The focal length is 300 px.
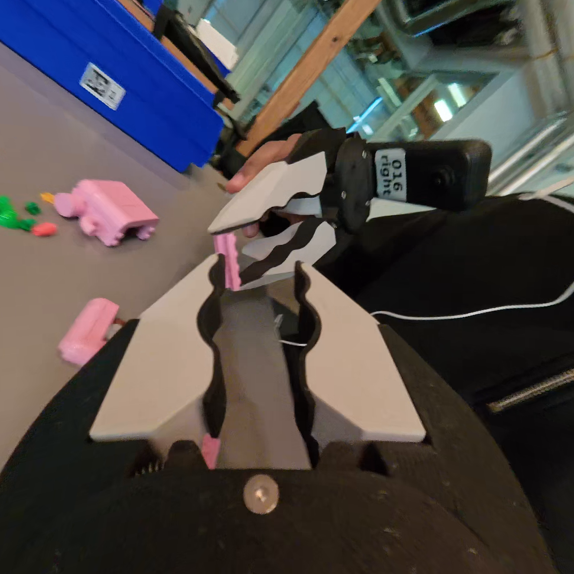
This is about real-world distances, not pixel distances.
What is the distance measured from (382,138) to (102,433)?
435.9 cm

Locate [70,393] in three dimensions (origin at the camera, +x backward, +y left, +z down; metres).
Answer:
(-0.067, 0.052, 0.025)

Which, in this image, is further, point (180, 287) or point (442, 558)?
point (180, 287)

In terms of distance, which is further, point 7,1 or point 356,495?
point 7,1

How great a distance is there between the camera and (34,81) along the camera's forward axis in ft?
1.012

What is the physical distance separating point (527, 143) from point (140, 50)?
10.994ft

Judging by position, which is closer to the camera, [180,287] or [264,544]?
[264,544]

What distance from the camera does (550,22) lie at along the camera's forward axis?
2.173 m

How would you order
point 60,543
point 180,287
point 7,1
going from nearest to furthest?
point 60,543, point 180,287, point 7,1

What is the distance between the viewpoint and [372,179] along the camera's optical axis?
10.19 inches

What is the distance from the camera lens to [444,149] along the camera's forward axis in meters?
0.202

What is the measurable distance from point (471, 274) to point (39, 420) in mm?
325

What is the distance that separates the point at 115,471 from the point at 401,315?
28.4cm

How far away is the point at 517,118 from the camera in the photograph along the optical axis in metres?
2.801

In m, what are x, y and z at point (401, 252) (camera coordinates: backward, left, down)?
(-0.371, -0.134, -0.042)

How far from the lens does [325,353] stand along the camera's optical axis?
8.4cm

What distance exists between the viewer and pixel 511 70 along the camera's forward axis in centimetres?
264.8

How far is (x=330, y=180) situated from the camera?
22.3cm

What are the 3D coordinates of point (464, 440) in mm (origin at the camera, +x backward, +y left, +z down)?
(-65, -36, 32)

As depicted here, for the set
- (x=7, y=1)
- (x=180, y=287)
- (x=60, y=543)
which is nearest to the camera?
(x=60, y=543)

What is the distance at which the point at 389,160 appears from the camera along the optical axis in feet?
0.787

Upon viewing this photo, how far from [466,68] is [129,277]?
4.019 m
